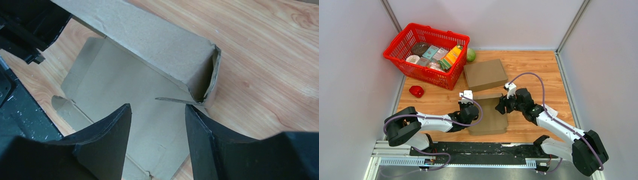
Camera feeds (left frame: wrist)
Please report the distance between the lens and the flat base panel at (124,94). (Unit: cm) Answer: 26.0 cm
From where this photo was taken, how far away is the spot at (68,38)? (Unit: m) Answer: 0.309 m
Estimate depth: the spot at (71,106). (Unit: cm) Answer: 29.3 cm
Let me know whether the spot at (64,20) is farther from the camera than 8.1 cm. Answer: yes
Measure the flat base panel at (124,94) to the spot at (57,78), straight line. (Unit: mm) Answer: 151 mm
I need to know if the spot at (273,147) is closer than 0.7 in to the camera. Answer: no
